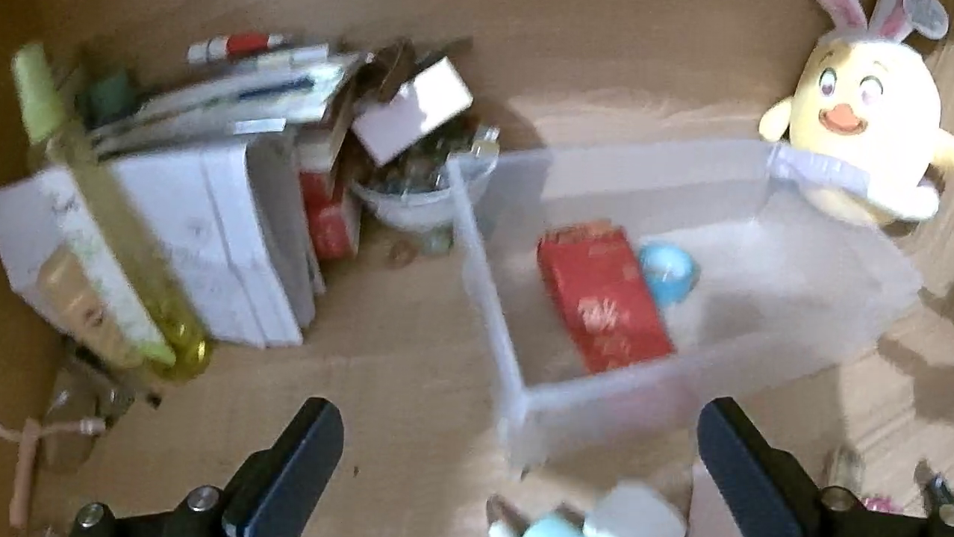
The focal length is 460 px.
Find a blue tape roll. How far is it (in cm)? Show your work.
Pixel: (667, 272)
Edge pixels: (659, 240), (683, 300)
Span in the image = sqrt((683 - 659)^2 + (300 - 240)^2) = 65 px
True span ≈ 4.1 cm
Distance from the camera = focal length * true span / span in the image = 460 * 4.1 / 65 = 29.0 cm
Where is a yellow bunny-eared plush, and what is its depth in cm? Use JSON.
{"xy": [865, 137], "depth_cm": 27.8}
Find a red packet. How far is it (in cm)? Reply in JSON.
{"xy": [604, 302], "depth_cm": 26.0}
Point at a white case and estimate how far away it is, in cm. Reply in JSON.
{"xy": [637, 529], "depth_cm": 15.4}
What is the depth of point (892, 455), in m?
0.196
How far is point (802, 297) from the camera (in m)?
0.290
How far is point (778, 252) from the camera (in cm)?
32.4
